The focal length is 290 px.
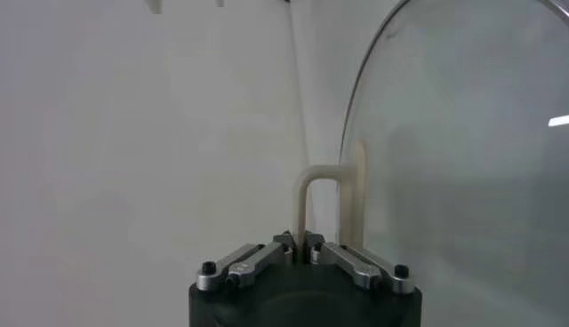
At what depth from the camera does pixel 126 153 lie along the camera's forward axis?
0.533 m

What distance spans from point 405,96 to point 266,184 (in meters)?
0.369

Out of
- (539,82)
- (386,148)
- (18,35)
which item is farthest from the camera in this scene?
(18,35)

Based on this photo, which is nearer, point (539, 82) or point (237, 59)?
point (539, 82)

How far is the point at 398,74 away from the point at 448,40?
0.055 meters

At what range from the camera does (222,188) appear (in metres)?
0.546

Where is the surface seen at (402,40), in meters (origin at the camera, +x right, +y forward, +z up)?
(0.085, 0.213, 0.091)

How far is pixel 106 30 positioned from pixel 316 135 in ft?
1.423

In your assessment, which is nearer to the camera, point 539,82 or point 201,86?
point 539,82

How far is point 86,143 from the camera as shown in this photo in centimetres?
52.7

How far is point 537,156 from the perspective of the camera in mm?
124

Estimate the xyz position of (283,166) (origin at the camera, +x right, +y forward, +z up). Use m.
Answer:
(-0.005, 0.555, -0.004)

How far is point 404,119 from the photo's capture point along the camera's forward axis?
0.723 feet

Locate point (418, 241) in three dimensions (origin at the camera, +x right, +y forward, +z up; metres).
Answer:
(0.100, 0.220, -0.058)

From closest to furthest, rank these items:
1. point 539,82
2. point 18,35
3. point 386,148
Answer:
point 539,82 < point 386,148 < point 18,35

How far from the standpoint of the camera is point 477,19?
14.6cm

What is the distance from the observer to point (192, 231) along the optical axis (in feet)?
1.771

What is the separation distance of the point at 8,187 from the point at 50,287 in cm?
19.3

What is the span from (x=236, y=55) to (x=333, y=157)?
0.294 meters

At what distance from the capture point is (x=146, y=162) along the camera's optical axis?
535mm

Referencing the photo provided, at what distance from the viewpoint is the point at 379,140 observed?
266 mm

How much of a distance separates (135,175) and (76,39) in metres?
0.271
